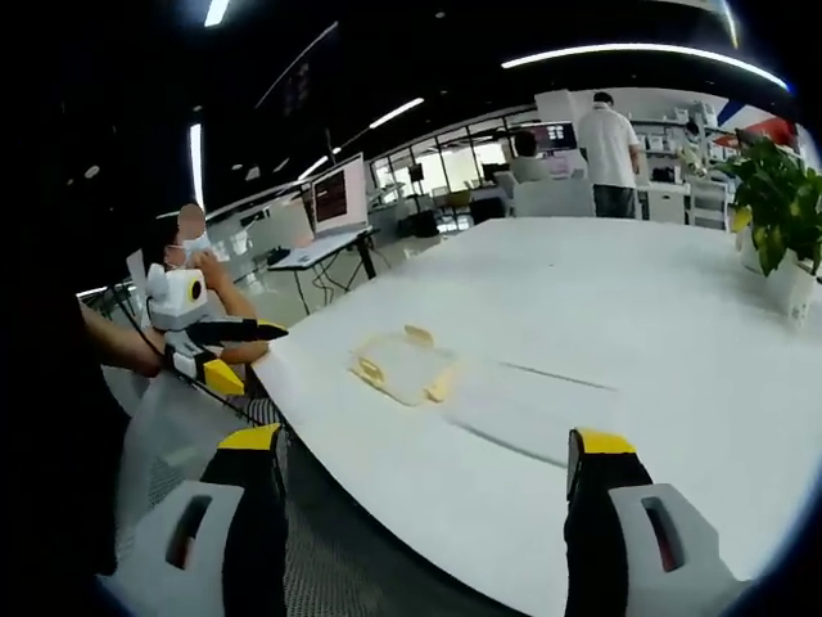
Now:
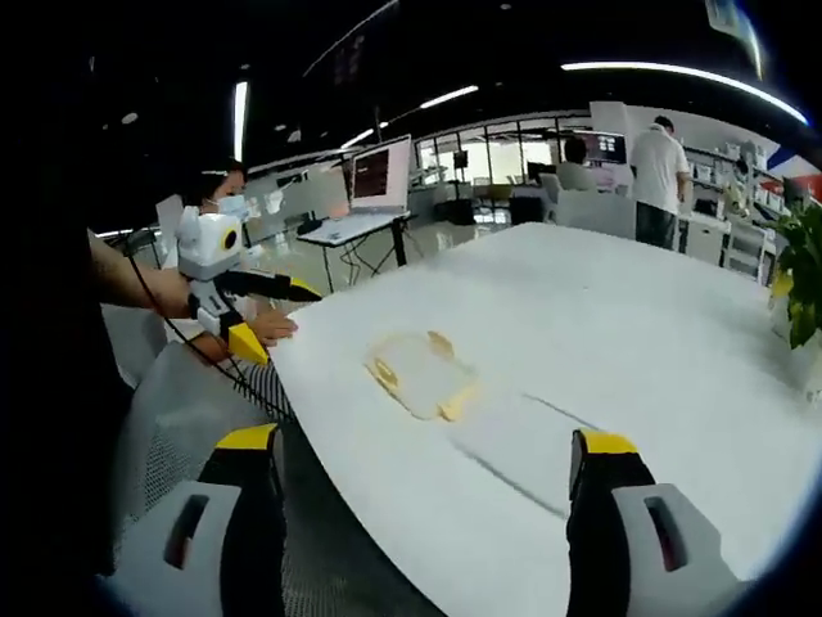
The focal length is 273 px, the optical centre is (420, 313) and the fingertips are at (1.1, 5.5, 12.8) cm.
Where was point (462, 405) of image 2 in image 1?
[447, 384]
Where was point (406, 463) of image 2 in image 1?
[402, 446]
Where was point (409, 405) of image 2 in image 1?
[396, 395]
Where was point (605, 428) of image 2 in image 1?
[594, 383]
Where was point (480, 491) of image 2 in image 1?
[479, 458]
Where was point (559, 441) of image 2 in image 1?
[549, 401]
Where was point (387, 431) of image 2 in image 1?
[379, 421]
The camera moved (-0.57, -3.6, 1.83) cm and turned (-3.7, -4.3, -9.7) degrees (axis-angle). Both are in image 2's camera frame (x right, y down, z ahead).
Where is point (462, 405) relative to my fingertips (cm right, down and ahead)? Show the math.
Match in image 1: (447, 384)
Lens distortion: small
Without the rotation = (447, 384) rotated by (3.7, 4.3, 9.7) degrees = (456, 371)
Parallax in y = 371 - 405 = -34 px
Pixels from centre = 371 - 313 = 58 px
Depth = (focal length * move down - pixels from centre * move ahead) / parallax = (273 * (-3.6) - 58 * 1.83) / (-34) = (-982.8 - 106.14) / (-34) = -1088.94 / (-34) = 32.0 cm
Right of the camera ~ 5.1 cm
Down from the camera ~ 11.4 cm
Offset = (right, down, depth) - fingertips = (5.1, 11.4, 32.0) - (1.1, 5.5, 12.8) = (4.0, 5.9, 19.2) cm
Is that point where the fingertips would close? no
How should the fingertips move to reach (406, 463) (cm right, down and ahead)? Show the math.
Match in image 1: (402, 446)
Lens distortion: too large to triangulate
Depth ~ 25.2 cm
Right of the camera ~ -1.5 cm
Down from the camera ~ 15.6 cm
Offset = (right, down, depth) - fingertips = (-1.5, 15.6, 25.2) - (1.1, 5.5, 12.8) = (-2.6, 10.1, 12.4) cm
Is that point where the fingertips would close? no
